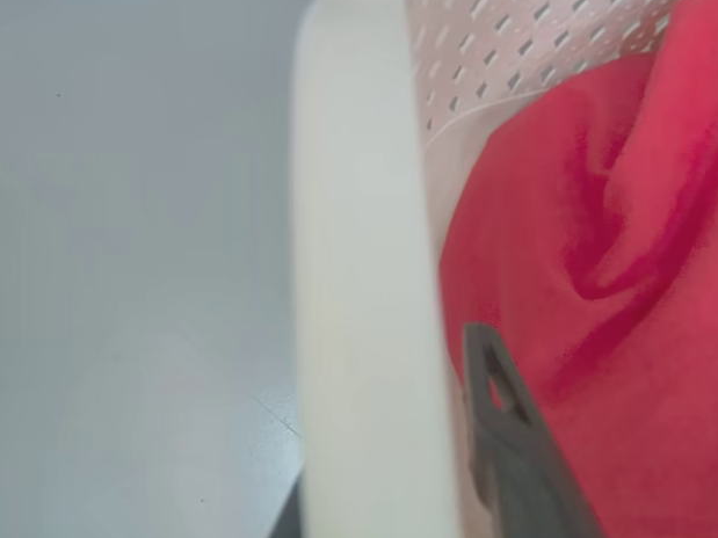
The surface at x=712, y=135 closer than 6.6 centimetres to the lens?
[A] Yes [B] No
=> [B] No
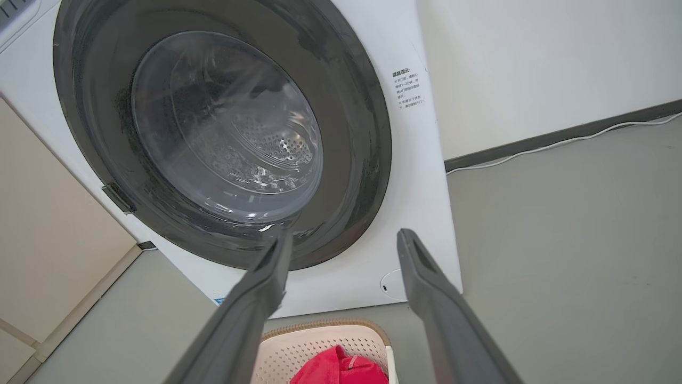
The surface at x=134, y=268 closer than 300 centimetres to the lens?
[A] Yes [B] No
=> [A] Yes
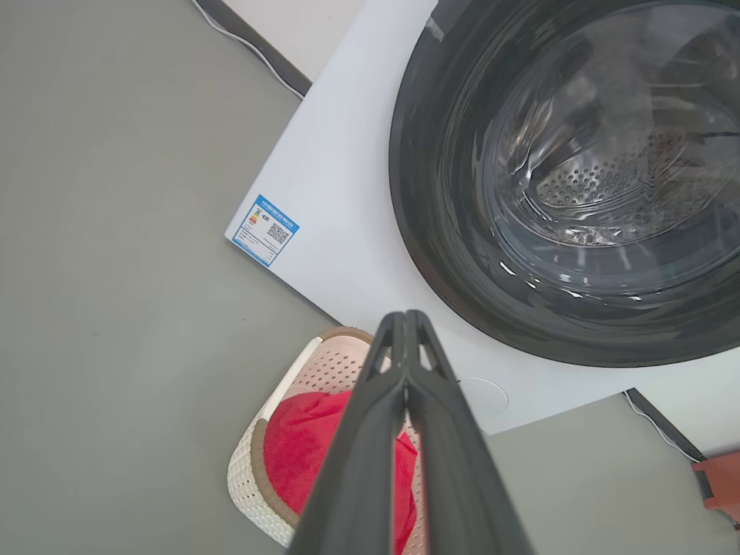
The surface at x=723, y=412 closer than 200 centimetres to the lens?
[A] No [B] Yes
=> [B] Yes
